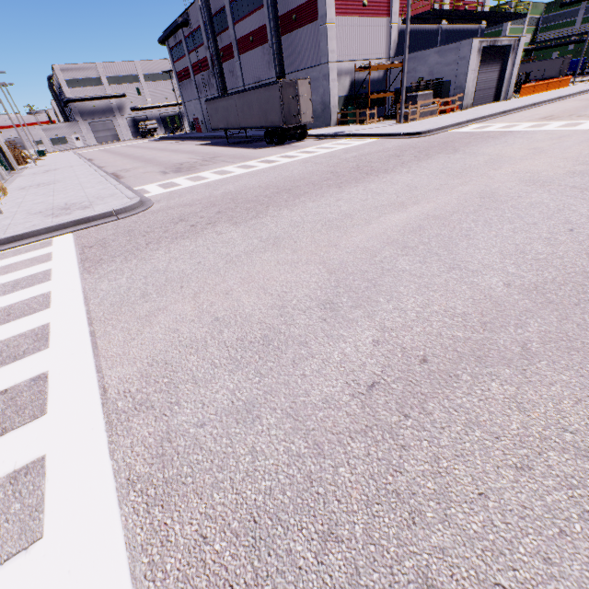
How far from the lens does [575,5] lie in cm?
6538

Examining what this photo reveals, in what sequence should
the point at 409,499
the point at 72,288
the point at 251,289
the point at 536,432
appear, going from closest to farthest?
1. the point at 409,499
2. the point at 536,432
3. the point at 251,289
4. the point at 72,288

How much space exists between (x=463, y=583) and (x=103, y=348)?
14.6 ft

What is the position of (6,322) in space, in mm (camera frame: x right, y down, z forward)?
(-4887, 477, 5004)

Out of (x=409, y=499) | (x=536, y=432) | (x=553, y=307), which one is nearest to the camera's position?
(x=409, y=499)

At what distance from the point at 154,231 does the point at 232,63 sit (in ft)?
131

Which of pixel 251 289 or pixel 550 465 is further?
pixel 251 289

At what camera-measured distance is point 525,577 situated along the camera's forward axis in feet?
5.74

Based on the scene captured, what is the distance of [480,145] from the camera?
42.5 ft

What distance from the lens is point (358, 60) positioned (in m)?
26.9

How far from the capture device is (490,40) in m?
24.8

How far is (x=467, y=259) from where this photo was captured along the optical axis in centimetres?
490

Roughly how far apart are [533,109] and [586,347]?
92.2ft

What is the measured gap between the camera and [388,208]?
7.52m

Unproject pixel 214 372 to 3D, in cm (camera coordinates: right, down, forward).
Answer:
(-93, 91, 345)

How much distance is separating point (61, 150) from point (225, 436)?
8591cm

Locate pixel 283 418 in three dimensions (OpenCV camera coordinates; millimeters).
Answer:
(-102, 1191, 2834)

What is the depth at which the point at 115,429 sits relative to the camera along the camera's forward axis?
2.96 m

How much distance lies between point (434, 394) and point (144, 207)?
11.0 meters

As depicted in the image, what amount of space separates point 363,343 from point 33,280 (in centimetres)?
714

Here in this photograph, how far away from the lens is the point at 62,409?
128 inches

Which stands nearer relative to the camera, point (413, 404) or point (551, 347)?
point (413, 404)

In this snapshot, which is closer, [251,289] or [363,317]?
[363,317]
